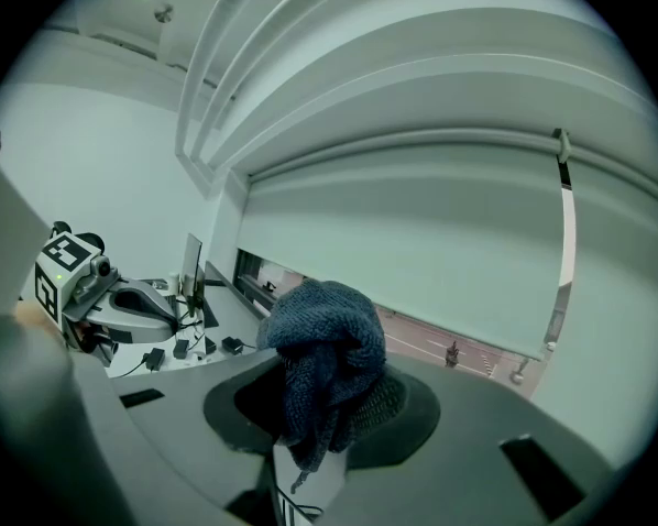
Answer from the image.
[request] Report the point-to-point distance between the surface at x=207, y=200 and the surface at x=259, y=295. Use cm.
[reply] Approx. 135.6 cm.
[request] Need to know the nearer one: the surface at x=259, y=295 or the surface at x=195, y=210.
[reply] The surface at x=259, y=295.
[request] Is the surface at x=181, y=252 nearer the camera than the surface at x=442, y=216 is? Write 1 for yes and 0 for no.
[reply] 0
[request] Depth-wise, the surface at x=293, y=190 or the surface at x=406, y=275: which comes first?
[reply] The surface at x=406, y=275.
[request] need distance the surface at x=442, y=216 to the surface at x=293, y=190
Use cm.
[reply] Approx. 75.3 cm.
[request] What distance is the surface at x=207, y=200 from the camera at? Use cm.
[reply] Approx. 156.2 cm.
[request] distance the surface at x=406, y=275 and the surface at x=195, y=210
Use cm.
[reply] Approx. 222.3 cm.
